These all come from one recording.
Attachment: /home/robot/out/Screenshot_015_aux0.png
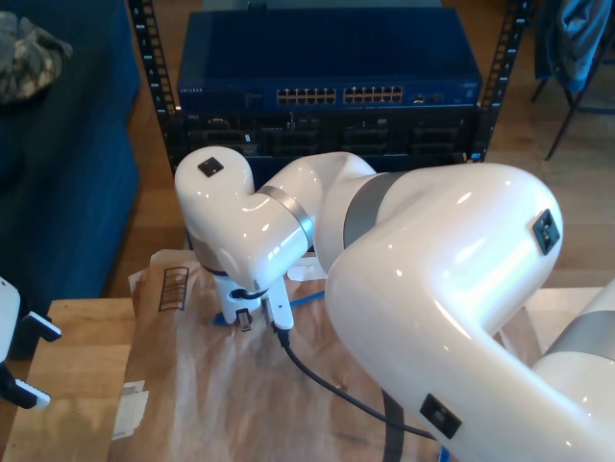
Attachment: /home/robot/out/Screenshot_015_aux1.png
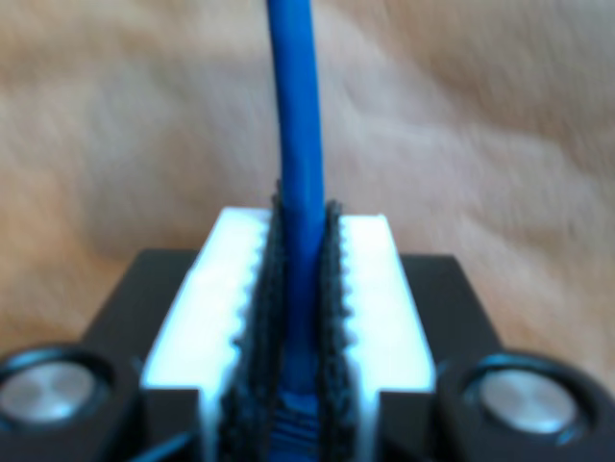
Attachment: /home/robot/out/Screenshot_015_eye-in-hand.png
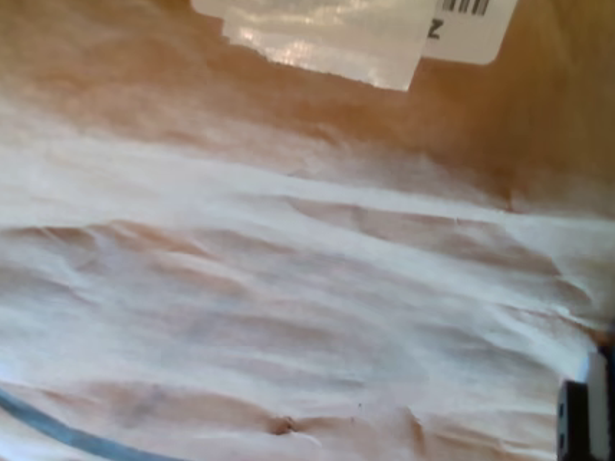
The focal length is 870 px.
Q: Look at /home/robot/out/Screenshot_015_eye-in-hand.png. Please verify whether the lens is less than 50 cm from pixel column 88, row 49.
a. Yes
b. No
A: a
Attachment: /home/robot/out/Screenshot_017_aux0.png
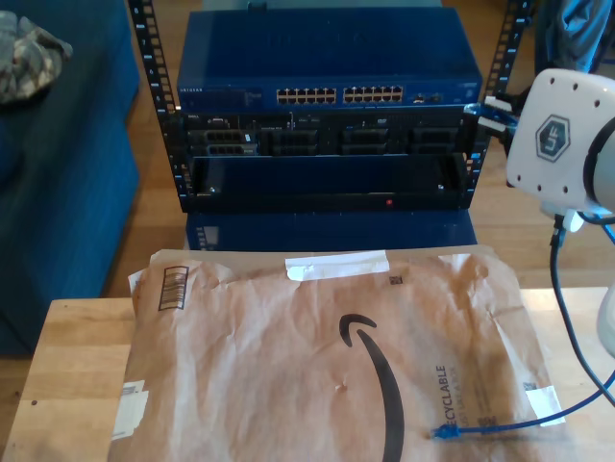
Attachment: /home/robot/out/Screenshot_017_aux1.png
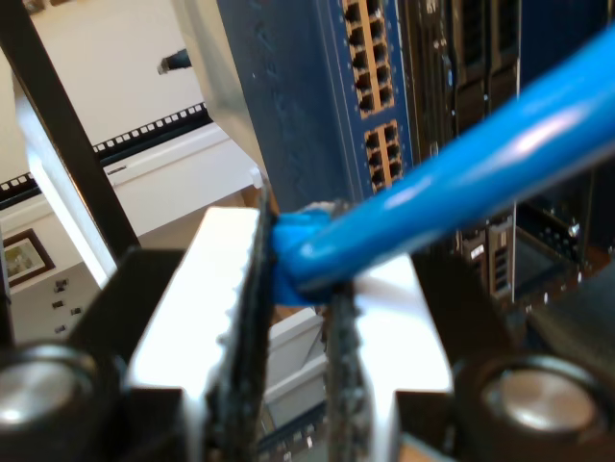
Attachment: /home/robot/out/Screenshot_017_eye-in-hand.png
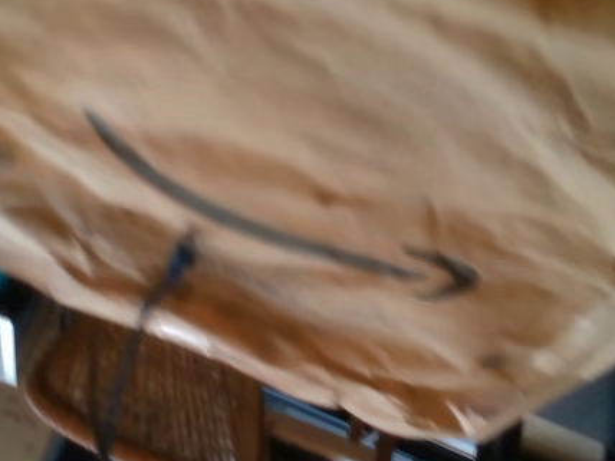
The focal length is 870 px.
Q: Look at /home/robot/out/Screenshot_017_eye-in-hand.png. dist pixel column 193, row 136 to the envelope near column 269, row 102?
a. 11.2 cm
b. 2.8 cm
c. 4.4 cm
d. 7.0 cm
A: d
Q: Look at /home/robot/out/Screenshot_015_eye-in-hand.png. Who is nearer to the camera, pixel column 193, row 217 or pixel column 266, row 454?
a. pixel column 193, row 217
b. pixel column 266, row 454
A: a
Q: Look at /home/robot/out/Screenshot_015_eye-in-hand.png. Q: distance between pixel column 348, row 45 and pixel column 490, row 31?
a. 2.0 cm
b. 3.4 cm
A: b
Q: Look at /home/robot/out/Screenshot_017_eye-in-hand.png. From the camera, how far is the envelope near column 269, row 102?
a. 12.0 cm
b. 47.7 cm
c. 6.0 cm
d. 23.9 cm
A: b
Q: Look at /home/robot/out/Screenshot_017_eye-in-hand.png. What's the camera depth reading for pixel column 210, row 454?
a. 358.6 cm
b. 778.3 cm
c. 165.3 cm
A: c
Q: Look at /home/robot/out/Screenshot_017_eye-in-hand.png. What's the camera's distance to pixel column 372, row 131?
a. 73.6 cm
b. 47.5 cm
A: b
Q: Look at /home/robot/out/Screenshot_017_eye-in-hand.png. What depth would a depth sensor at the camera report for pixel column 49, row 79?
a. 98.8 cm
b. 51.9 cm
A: b
